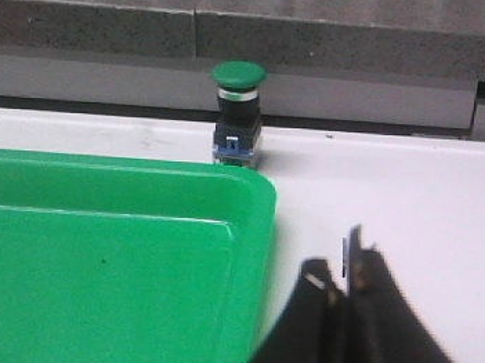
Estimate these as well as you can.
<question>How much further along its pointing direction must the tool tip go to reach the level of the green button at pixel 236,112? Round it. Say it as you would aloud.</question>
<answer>thirteen inches</answer>
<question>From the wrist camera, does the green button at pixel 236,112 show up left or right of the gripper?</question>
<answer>left</answer>
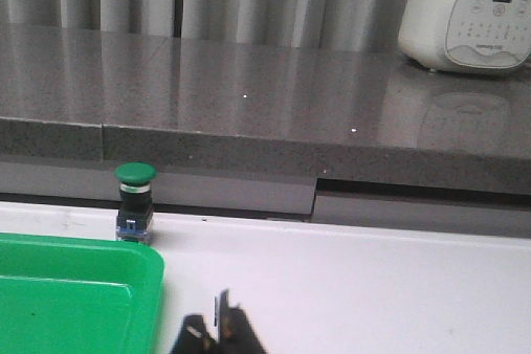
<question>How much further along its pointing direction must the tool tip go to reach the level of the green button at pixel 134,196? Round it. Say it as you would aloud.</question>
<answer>thirteen inches</answer>
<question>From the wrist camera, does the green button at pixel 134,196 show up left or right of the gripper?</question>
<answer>left</answer>
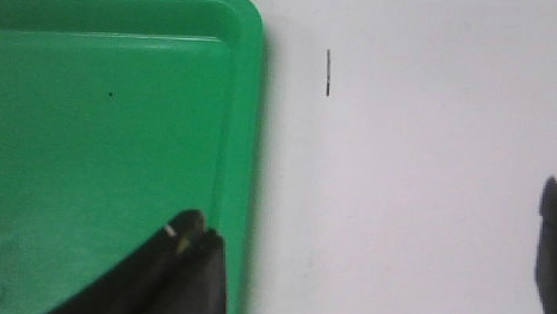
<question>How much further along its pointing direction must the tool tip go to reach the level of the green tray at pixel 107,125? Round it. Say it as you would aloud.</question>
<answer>nine inches</answer>
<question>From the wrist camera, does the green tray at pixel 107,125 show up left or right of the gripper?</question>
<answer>left</answer>
